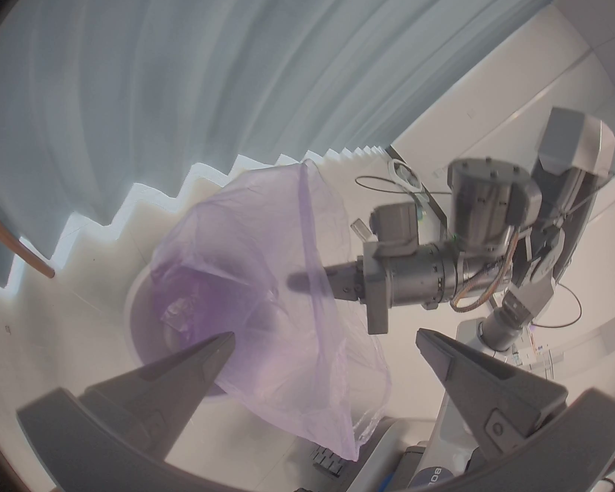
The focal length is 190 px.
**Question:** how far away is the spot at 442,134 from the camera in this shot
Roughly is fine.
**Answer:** 1.5m

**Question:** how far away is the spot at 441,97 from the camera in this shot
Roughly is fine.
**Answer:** 1.3m

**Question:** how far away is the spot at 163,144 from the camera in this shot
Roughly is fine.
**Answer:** 0.4m

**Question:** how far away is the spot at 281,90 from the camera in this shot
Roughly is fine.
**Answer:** 0.5m

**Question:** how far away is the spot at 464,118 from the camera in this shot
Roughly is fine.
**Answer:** 1.3m

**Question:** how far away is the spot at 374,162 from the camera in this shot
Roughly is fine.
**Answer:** 1.5m

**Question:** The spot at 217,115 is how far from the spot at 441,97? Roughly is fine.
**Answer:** 2.1m

